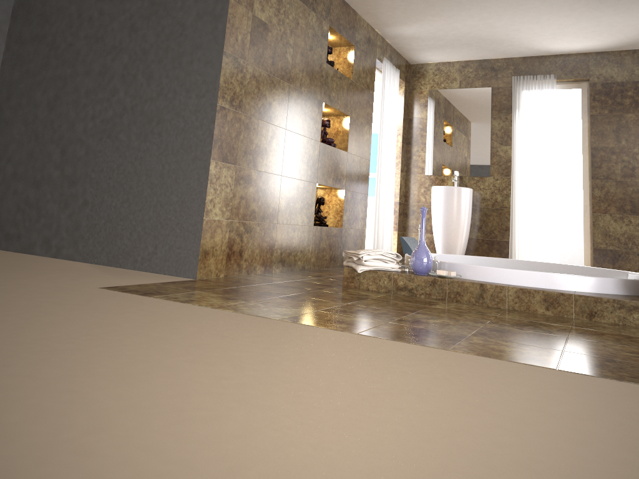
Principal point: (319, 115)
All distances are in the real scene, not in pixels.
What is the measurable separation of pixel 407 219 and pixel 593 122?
236 cm

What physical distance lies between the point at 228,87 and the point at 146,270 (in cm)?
126

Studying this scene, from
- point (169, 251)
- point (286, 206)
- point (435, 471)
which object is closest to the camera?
point (435, 471)

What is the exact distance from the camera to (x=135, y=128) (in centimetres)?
369

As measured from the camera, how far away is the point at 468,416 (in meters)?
1.17

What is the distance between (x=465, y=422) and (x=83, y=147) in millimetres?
3421

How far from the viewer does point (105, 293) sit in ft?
7.97

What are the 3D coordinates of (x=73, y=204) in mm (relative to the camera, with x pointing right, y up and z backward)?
(-1736, -626, -3803)

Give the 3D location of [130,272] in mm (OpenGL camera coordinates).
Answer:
(-1152, -957, -3279)

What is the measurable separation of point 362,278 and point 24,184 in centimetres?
265

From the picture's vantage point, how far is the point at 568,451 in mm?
1013

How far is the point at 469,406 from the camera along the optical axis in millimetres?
1231

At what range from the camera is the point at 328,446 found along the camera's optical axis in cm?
95

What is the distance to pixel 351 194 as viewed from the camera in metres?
5.23

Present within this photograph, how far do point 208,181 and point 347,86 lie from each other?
7.26 ft

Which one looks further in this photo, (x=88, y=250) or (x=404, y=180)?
(x=404, y=180)

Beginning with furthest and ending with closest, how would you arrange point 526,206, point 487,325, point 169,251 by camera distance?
point 526,206 > point 169,251 > point 487,325

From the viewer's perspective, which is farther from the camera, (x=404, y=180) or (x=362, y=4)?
(x=404, y=180)

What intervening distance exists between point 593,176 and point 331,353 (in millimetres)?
5053

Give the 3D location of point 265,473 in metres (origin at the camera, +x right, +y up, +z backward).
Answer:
(-0.08, -0.55, -0.83)

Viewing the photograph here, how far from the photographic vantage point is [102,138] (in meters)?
3.81

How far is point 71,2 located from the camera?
4.29 meters

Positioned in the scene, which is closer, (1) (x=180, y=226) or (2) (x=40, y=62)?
(1) (x=180, y=226)
